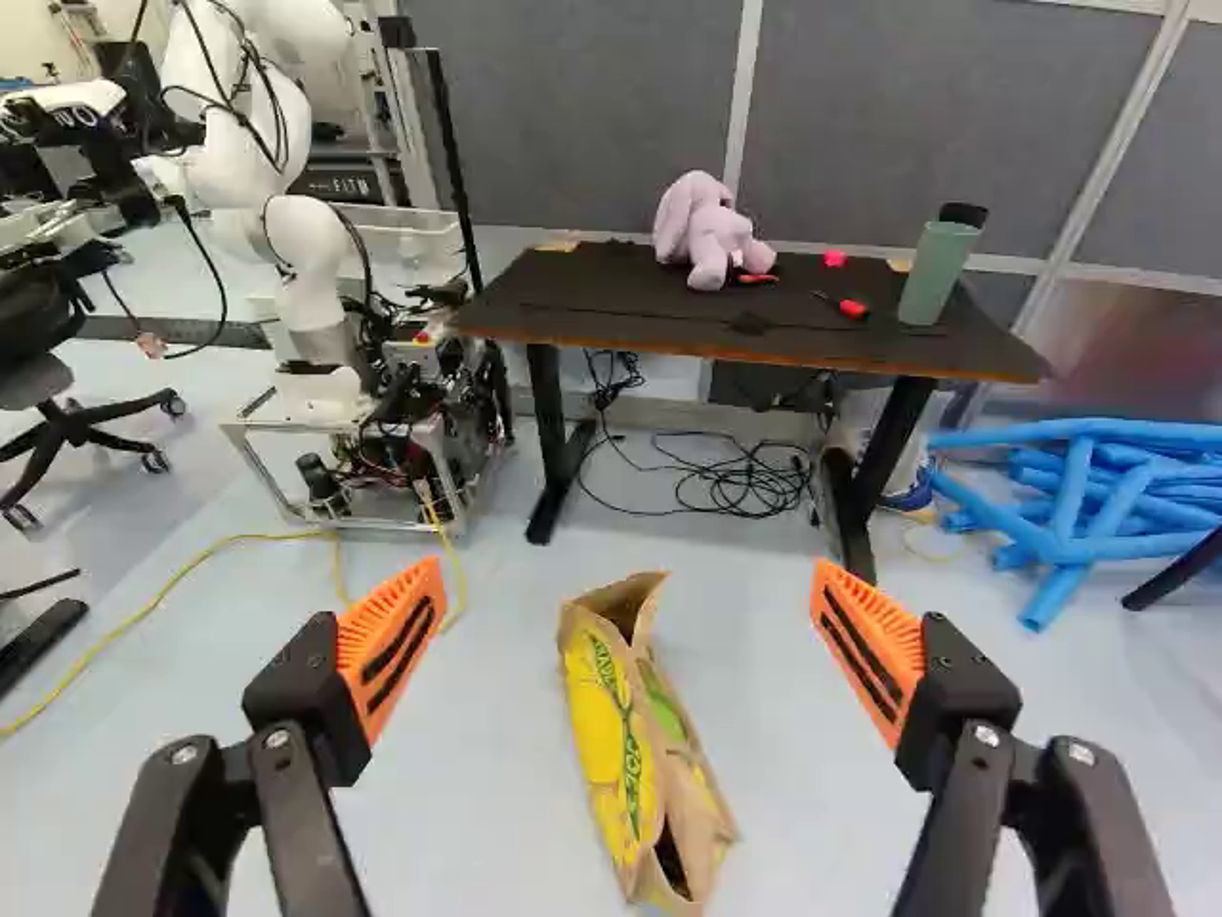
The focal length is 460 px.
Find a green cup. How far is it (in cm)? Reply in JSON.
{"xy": [936, 270], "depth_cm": 81.4}
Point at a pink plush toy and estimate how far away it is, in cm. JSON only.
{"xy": [711, 230], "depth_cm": 99.4}
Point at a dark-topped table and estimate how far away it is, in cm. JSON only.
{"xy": [554, 306], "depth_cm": 94.7}
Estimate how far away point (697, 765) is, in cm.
76.2
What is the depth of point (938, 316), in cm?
87.4
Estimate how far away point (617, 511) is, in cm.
138.7
